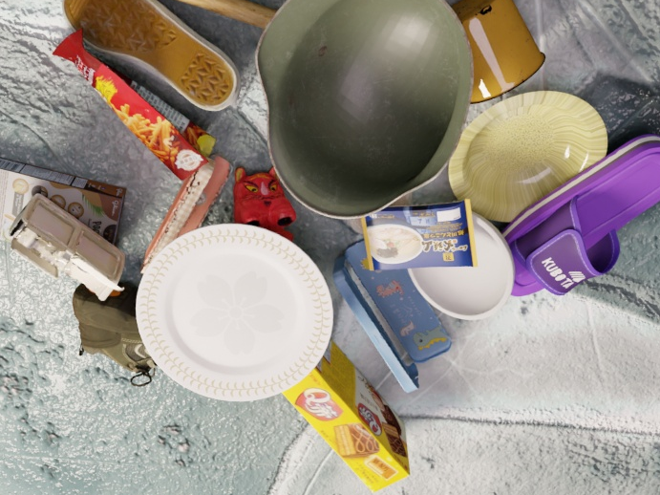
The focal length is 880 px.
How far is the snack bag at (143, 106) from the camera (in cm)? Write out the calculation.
Endpoints: (68, 34), (203, 165)
Actual size: about 21.7 cm
Apparent size = sqrt((203 - 68)^2 + (165 - 34)^2) = 188 px
Distance from the camera = focal length * actual size / apparent size = 880 * 21.7 / 188 = 101.6 cm
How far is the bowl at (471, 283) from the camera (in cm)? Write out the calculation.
Endpoints: (432, 306), (505, 240)
Actual size: about 12.3 cm
Apparent size = sqrt((505 - 432)^2 + (306 - 240)^2) = 98 px
Distance from the camera = focal length * actual size / apparent size = 880 * 12.3 / 98 = 110.4 cm
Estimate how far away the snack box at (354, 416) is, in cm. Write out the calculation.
Endpoints: (312, 370), (407, 476)
Actual size: about 19.2 cm
Apparent size = sqrt((407 - 312)^2 + (476 - 370)^2) = 142 px
Distance from the camera = focal length * actual size / apparent size = 880 * 19.2 / 142 = 119.0 cm
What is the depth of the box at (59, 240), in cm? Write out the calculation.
Endpoints: (17, 216), (122, 289)
Actual size: about 15.2 cm
Apparent size = sqrt((122 - 17)^2 + (289 - 216)^2) = 128 px
Distance from the camera = focal length * actual size / apparent size = 880 * 15.2 / 128 = 104.5 cm
